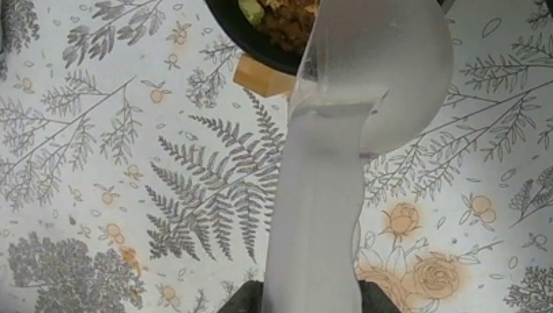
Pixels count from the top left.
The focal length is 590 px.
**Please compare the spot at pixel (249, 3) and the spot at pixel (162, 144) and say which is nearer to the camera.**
the spot at pixel (249, 3)

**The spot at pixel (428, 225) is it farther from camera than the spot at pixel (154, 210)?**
no

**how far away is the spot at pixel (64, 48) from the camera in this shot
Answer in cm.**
40.8 cm

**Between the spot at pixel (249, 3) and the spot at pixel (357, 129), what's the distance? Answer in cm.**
16.3 cm

